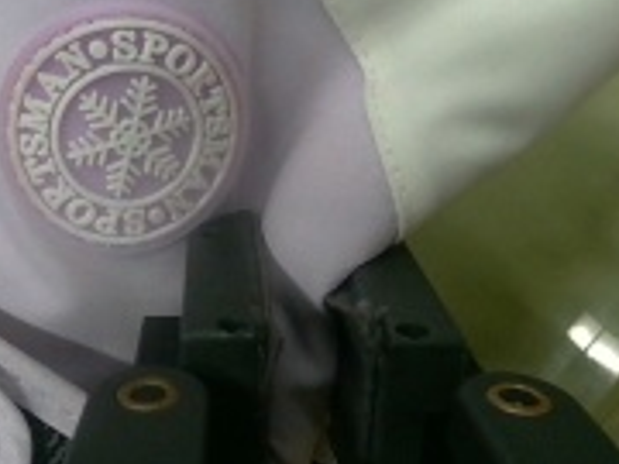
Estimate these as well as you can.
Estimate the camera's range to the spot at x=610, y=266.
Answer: approx. 0.181m
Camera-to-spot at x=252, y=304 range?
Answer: approx. 0.082m
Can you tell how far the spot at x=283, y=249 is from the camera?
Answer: approx. 0.099m
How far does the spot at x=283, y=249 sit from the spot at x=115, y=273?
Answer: approx. 0.022m
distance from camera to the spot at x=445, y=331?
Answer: approx. 0.080m
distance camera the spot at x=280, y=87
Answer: approx. 0.095m
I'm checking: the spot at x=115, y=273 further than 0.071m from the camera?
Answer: yes
